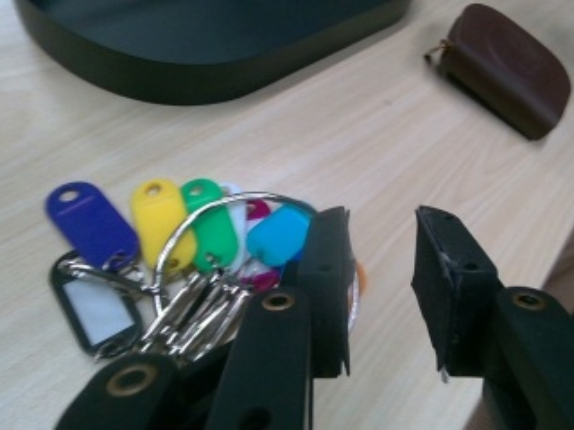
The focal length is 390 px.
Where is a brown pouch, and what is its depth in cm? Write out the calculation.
Location: (495, 58)
Endpoints: (454, 25), (562, 114)
Span in the image = √((562 - 454)² + (114 - 25)²) = 140 px
Real span ≈ 10.2 cm
Distance = focal length × real span / span in the image = 390 × 10.2 / 140 = 28.4 cm
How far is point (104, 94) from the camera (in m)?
0.196
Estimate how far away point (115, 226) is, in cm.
16.4
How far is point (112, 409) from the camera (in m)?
0.050
